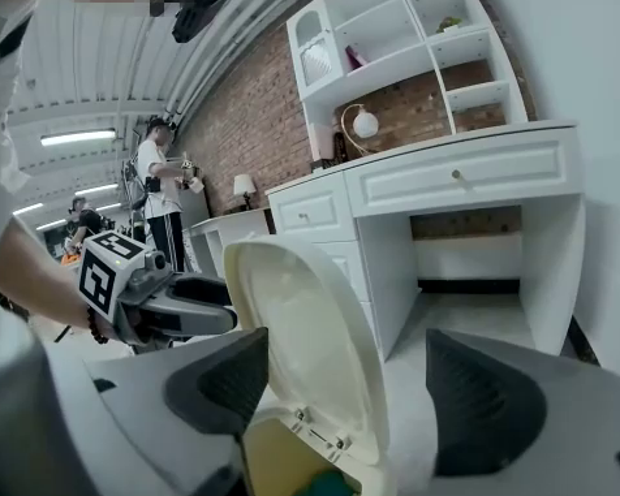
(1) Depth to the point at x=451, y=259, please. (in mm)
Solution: 910 millimetres
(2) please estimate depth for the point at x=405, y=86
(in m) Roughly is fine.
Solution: 0.81 metres
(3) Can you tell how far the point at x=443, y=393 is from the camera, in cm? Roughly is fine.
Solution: 6 centimetres
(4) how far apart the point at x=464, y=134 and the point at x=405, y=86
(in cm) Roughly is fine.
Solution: 84 centimetres
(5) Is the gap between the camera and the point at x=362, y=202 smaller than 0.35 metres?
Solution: no
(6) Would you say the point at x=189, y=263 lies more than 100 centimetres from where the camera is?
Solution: yes
